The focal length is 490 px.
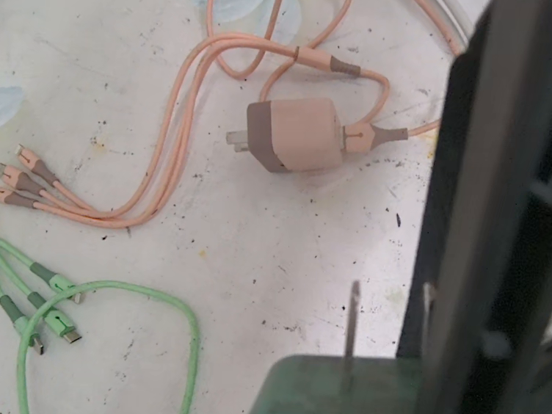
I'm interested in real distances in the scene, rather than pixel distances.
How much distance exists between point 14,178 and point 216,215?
12.9 centimetres

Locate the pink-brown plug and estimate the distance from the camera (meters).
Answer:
[299,137], 0.267 meters

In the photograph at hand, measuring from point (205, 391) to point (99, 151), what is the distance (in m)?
0.16

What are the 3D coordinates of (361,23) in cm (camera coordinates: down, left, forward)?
(-11.3, -6.0, 33.8)

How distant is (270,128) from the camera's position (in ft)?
0.89

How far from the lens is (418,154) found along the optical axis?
11.37 inches

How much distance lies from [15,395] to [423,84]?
0.941 feet

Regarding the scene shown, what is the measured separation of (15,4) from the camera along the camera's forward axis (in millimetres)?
424

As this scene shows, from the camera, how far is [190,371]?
27.3cm

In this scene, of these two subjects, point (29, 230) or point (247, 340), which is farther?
point (29, 230)

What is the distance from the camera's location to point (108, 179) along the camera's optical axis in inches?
13.39

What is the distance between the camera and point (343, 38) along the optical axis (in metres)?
0.34

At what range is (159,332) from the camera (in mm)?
288

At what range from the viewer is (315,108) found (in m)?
0.27

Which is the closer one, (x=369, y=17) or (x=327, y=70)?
(x=327, y=70)

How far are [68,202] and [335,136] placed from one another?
17.5cm

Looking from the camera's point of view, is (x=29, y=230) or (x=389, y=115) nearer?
(x=389, y=115)

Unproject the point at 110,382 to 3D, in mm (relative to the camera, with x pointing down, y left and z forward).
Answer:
(90, 86, 284)
